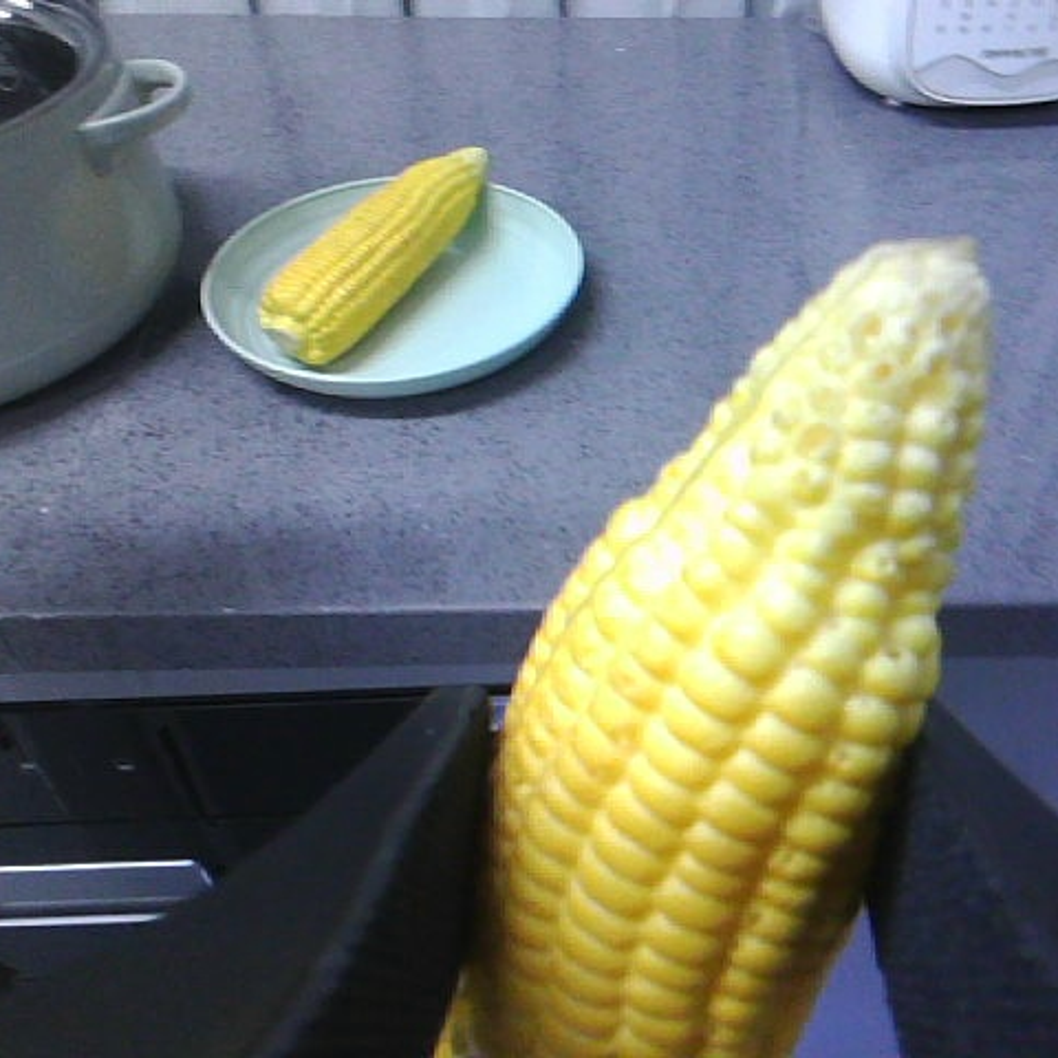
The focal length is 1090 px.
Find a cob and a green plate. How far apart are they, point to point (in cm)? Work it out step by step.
Cob: at (732, 671), depth ≈ 9.4 cm
Green plate: at (501, 285), depth ≈ 61.4 cm
Gap across the image ≈ 17.5 cm
Depth gap = 61.4 − 9.4 = 52.0 cm
Straight-line distance = √(gap across the image² + depth gap²) = √(17.5² + 52.0²) = 54.9 cm
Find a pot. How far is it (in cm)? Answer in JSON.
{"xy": [80, 214], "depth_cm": 52.5}
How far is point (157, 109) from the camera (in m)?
0.549
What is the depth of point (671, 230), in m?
0.664
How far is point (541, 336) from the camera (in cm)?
56.5
